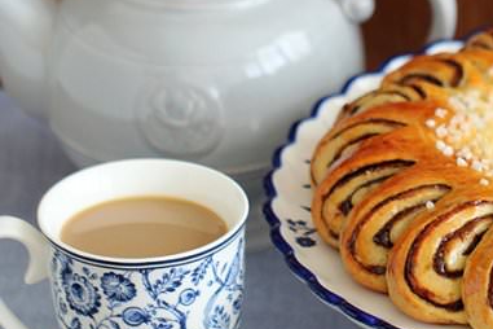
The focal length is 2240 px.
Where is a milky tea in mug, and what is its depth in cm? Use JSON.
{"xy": [142, 227], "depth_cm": 97.1}
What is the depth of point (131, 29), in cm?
109.9
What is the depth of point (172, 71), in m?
1.091
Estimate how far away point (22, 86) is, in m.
1.146
